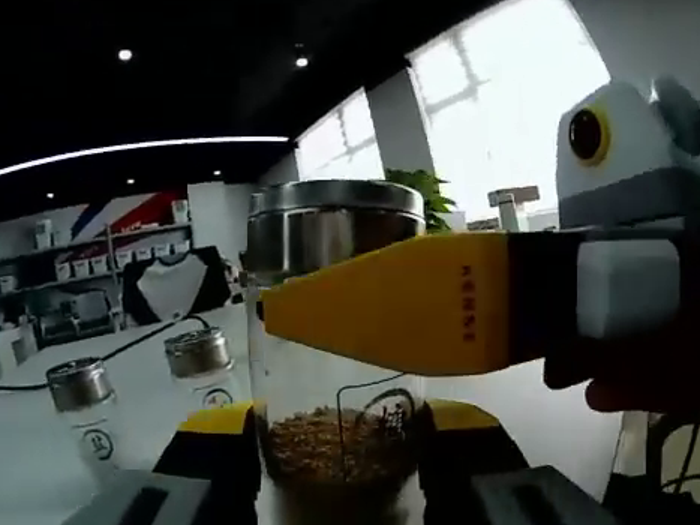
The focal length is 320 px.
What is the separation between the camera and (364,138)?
3331 millimetres

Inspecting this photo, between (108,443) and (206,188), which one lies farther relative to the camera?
(206,188)

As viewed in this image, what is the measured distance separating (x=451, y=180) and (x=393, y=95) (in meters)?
1.09

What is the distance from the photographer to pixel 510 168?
2.12 m

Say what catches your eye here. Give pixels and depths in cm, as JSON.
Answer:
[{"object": "seasoning bottle", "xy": [333, 401], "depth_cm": 7.8}]

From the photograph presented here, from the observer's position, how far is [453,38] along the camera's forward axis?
2.18 m

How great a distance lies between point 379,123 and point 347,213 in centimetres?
329.4

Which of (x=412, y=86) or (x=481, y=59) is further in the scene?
(x=412, y=86)

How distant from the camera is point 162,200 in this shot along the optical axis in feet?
14.94

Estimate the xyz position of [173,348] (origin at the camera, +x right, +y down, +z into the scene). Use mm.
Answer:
(-112, 55, 172)

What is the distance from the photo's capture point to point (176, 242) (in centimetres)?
447.7

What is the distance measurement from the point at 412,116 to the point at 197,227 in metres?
3.83

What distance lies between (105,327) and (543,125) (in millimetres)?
4998

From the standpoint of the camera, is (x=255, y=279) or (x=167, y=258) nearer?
(x=255, y=279)

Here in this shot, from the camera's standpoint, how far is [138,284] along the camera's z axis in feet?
3.48

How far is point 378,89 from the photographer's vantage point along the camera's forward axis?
9.659ft

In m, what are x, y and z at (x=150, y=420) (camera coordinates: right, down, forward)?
(-0.192, 0.153, 0.231)

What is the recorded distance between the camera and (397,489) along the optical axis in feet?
0.27
